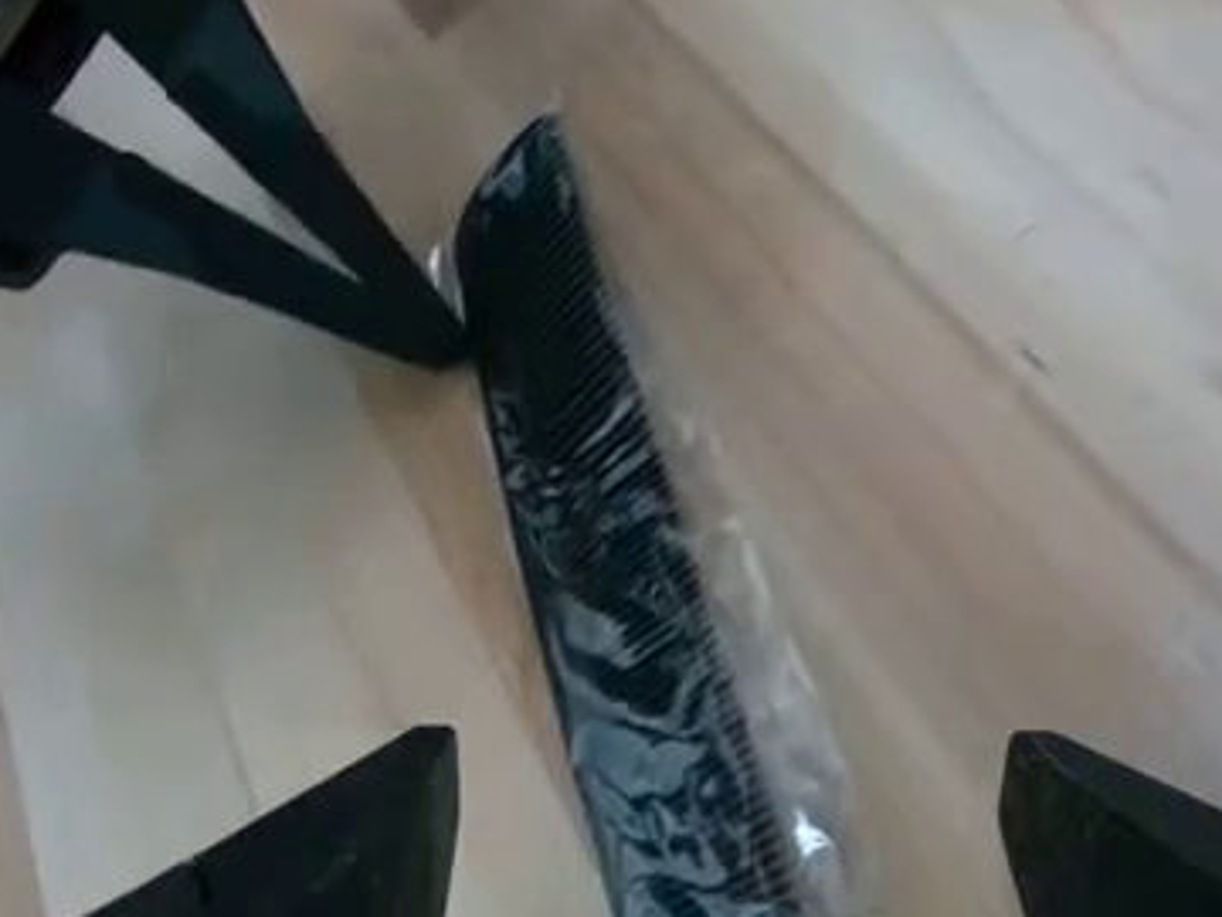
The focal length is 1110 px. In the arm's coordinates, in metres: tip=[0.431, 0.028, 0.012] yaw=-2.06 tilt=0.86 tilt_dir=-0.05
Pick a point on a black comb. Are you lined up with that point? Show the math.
Black comb: pixel (653, 728)
Going straight down, the gripper lands at: (813, 819)
Error right in the image ≈ -0.019 m
Error up in the image ≈ 0.012 m
Image right, in the arm's axes = (cos(yaw), sin(yaw)) = (cos(-2.06), sin(-2.06)) = (-0.470, -0.883)
Image up, in the arm's axes = (-sin(yaw), cos(yaw)) = (0.883, -0.470)
Move = error right × image right + error up × image up = -0.019 × (-0.470, -0.883) + 0.012 × (0.883, -0.470) = (0.020, 0.011) m
New position = tip + move = (0.431, 0.028) + (0.020, 0.011) = (0.451, 0.039) m
Length of the move = √(0.020² + 0.011²) = 0.023 m
Lined up (within 0.02 m)? 0.023 ≥ 0.02, so no
